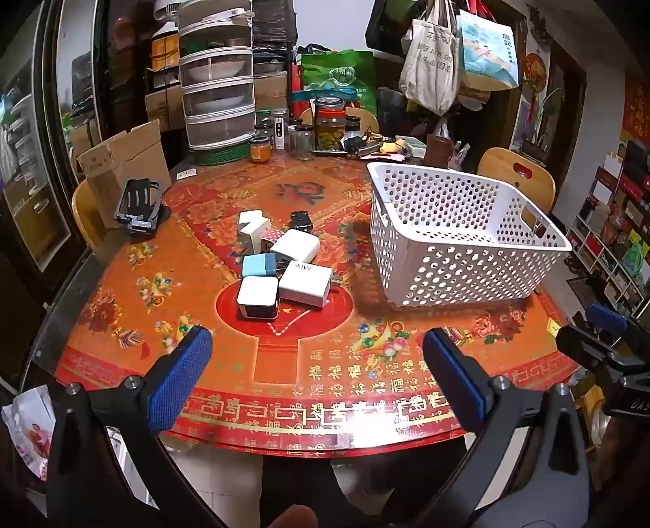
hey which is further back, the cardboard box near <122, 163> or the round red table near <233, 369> The cardboard box, it's more distant.
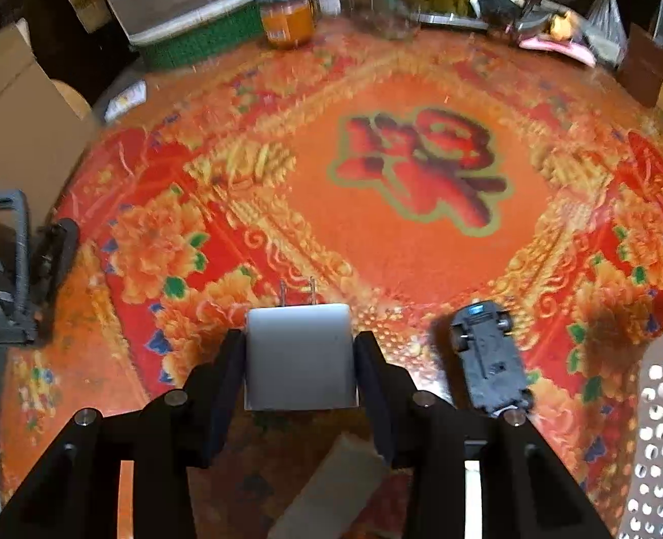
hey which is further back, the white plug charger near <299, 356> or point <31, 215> Point <31, 215>, it's more distant.
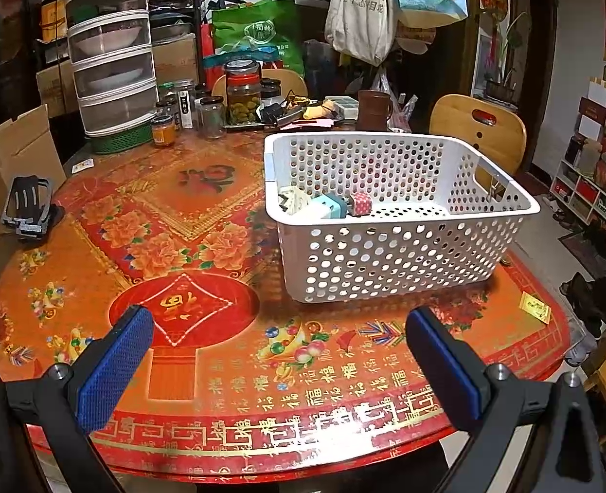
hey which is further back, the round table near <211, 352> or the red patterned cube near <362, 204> The red patterned cube, it's more distant.
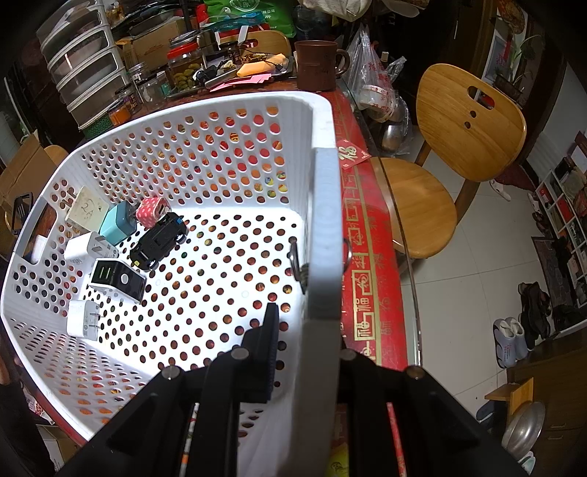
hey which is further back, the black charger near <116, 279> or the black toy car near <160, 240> The black toy car, it's more distant.
